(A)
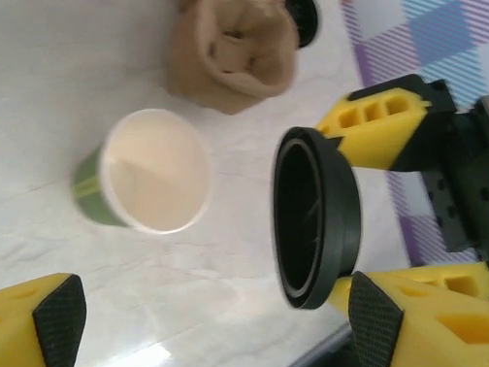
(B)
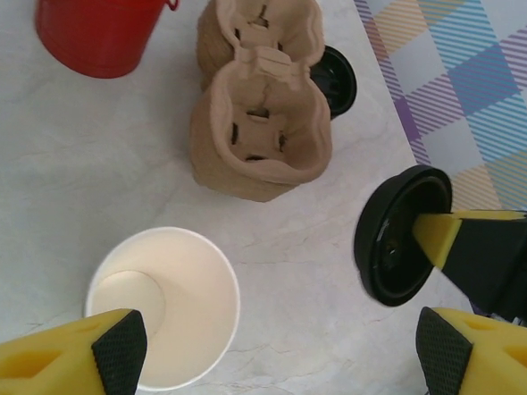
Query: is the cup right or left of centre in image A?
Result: left
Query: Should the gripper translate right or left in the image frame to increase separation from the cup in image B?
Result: right
